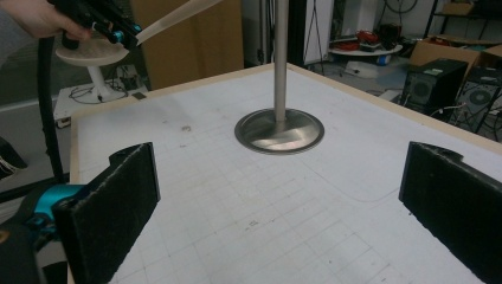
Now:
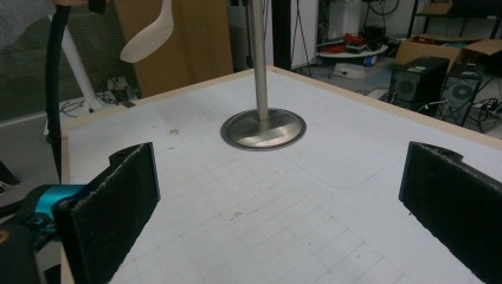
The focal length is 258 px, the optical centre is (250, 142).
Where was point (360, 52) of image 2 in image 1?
[374, 51]
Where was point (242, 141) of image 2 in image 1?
[257, 143]
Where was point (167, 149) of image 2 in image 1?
[179, 147]
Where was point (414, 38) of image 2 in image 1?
[431, 39]
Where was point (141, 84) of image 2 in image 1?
[150, 74]
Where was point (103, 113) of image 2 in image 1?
[112, 103]
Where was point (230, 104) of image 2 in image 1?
[244, 102]
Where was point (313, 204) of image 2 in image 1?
[333, 217]
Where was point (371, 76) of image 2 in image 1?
[383, 76]
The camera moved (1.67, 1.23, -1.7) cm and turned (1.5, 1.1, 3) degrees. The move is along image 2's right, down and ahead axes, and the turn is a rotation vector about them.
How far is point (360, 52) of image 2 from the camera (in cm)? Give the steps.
Match in image 1: (374, 51)
Lens distortion: small
Corrected for the turn = (374, 51) rotated by (-1.5, -1.1, -3) degrees = (362, 53)
Disparity in x = 362 − 360 = 2 px, too small to triangulate
Depth by eye ≈ 278.2 cm
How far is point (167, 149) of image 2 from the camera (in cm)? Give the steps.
Match in image 1: (179, 147)
Lens distortion: small
Corrected for the turn = (179, 147) rotated by (-1.5, -1.1, -3) degrees = (174, 158)
Disparity in y = 158 − 149 = 9 px, too small to triangulate
Depth by eye ≈ 41.5 cm
